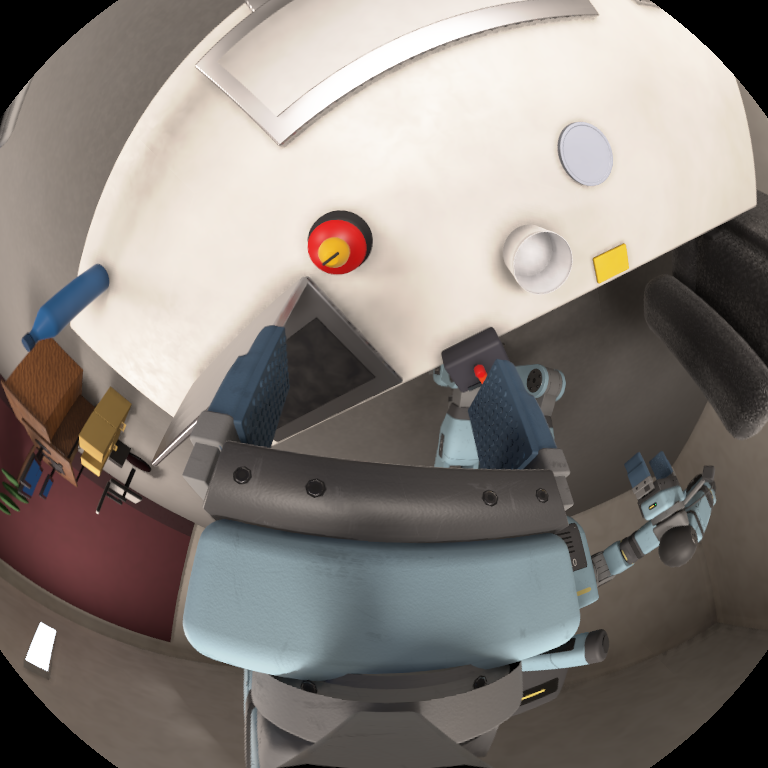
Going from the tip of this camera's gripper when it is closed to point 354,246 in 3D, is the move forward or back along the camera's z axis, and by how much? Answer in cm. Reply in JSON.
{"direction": "forward", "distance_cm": 23.5}

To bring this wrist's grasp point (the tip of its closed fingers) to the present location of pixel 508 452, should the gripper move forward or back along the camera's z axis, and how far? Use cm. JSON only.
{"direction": "back", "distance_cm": 2.9}

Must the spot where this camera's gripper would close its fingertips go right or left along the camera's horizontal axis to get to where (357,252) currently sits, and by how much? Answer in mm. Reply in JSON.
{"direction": "left", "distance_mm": 40}

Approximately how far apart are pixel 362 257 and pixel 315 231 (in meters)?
0.080

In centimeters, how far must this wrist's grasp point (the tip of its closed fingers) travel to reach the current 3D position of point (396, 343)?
42.4

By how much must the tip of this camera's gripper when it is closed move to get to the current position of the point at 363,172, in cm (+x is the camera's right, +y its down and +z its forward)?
(-3.2, -30.1, 19.6)

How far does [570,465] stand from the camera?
2.455 metres

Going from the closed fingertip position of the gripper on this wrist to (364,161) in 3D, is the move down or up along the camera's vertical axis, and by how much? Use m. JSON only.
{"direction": "up", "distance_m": 0.314}

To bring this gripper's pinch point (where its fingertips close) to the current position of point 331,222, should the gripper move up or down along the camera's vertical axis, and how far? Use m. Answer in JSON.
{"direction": "up", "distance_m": 0.221}

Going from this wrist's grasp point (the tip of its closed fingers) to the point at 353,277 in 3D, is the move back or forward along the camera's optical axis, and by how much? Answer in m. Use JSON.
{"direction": "forward", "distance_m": 0.320}

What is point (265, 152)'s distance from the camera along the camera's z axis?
0.959 ft

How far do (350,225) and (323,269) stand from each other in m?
0.080

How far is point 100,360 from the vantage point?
147.3 cm

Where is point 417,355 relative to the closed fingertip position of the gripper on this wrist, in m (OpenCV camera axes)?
(0.066, -0.053, 0.437)

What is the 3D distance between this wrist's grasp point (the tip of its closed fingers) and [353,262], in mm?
311

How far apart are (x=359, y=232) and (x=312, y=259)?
0.266ft

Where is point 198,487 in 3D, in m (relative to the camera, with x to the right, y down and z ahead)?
(-0.052, 0.029, 0.063)

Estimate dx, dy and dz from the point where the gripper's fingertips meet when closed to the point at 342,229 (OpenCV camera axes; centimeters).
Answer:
(-6.0, -21.0, 21.8)

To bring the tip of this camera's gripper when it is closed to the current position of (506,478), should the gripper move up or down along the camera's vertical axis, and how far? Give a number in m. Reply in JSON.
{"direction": "down", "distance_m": 0.031}

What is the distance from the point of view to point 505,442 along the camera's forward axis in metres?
0.106
